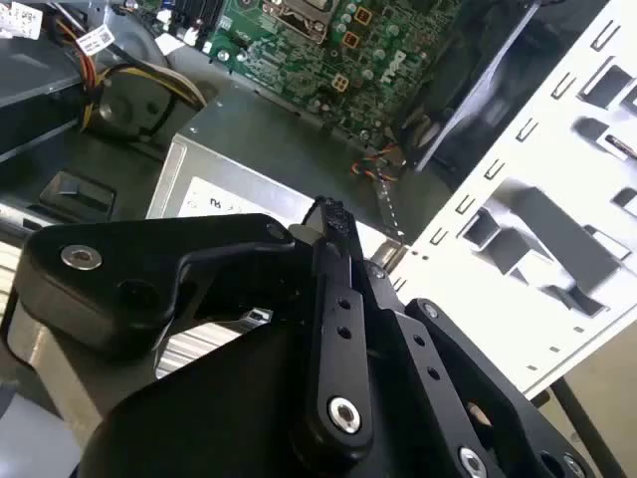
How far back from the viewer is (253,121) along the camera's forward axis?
271mm

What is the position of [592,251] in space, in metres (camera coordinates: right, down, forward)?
(0.202, 0.010, 0.286)

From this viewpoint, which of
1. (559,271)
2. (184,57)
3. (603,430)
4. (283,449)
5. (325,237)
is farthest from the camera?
(603,430)

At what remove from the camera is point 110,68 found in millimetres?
308

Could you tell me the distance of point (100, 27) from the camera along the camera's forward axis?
0.284 m

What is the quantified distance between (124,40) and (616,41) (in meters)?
0.329

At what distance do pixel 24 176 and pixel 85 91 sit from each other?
0.275ft

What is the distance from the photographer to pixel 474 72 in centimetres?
20.0

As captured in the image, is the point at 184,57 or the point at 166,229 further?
the point at 184,57

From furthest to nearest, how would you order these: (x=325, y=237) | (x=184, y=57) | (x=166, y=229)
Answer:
(x=184, y=57)
(x=325, y=237)
(x=166, y=229)

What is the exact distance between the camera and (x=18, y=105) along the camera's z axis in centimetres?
22.6

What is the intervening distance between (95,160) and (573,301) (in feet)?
1.608

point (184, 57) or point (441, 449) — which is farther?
point (184, 57)

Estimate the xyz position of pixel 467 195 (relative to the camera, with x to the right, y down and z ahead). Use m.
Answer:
(0.076, -0.022, 0.200)

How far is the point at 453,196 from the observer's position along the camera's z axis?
200 millimetres

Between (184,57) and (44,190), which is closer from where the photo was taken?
(44,190)

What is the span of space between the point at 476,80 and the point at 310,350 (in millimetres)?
171

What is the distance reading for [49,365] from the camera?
6.7 cm

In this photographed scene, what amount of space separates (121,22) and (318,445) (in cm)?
35.5

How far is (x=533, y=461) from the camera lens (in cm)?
7.4

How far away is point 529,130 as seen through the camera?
18.3 cm

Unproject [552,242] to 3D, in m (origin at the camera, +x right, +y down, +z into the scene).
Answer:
(0.198, 0.004, 0.328)
